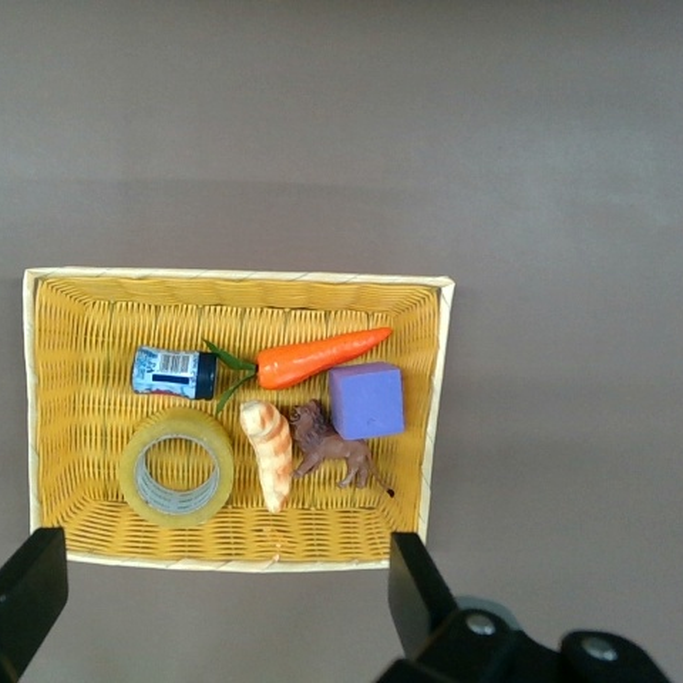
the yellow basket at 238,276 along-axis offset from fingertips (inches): 12.0
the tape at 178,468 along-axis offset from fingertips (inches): 15.5
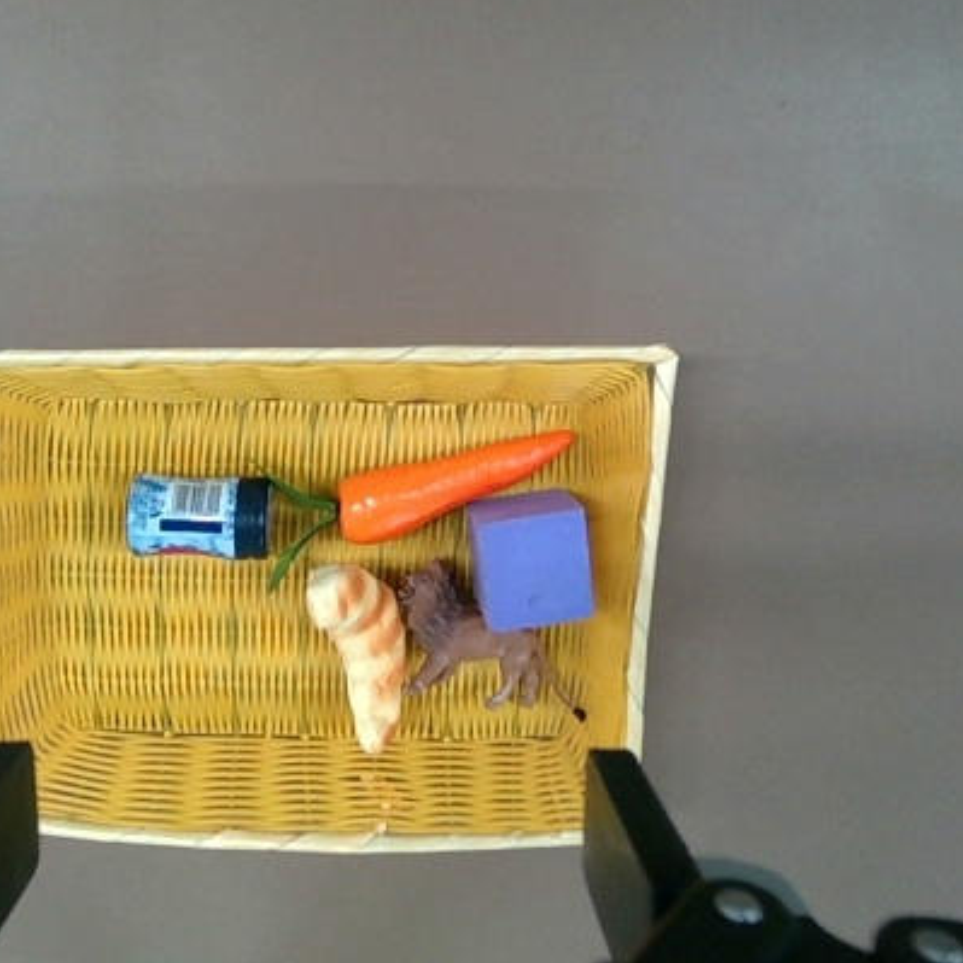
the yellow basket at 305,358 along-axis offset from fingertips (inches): 11.7
